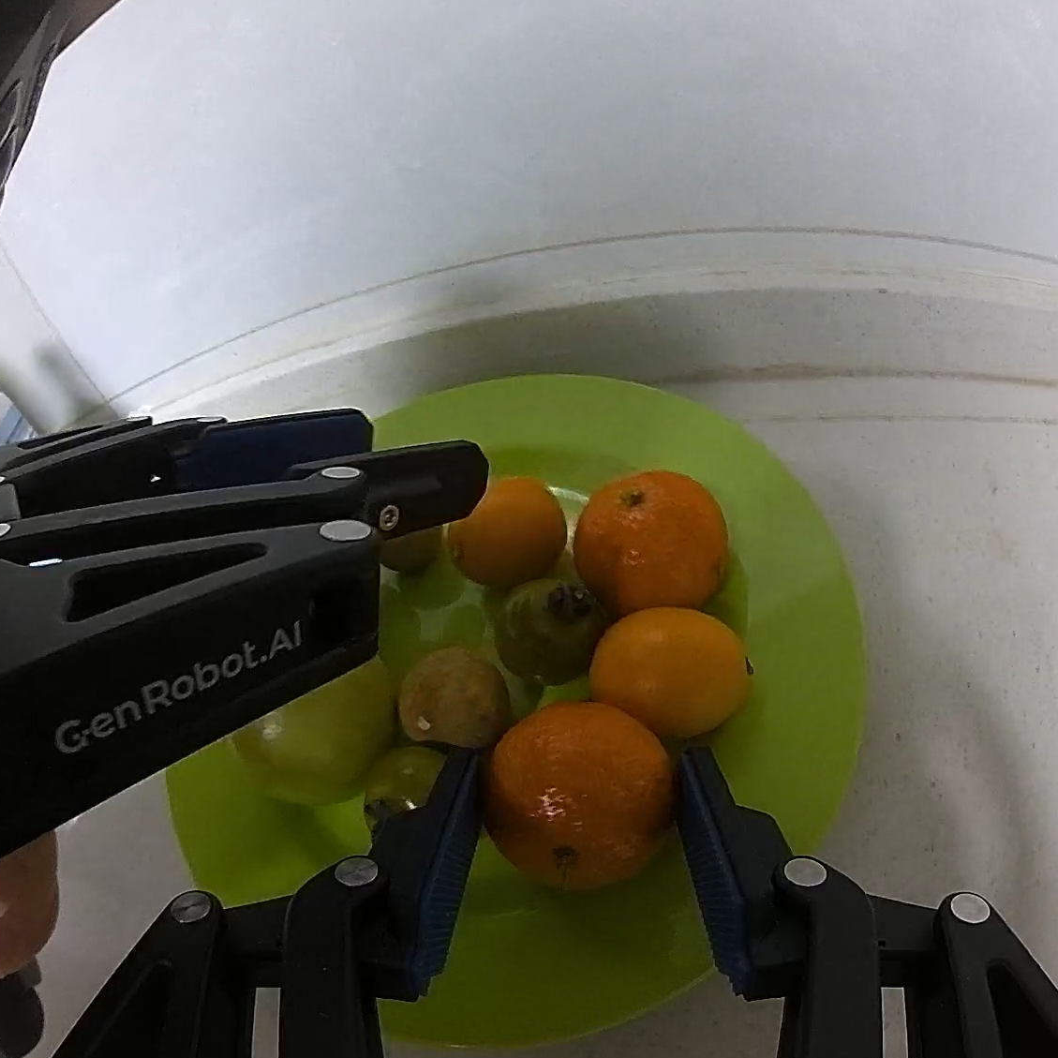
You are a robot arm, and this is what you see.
I'd like to know the width of the small orange fruit seen at (578,802). about 3.6 cm
Which one is farther, camera-wise: the yellow-green fruit seen at (313,751) or the small orange fruit seen at (578,802)? the yellow-green fruit
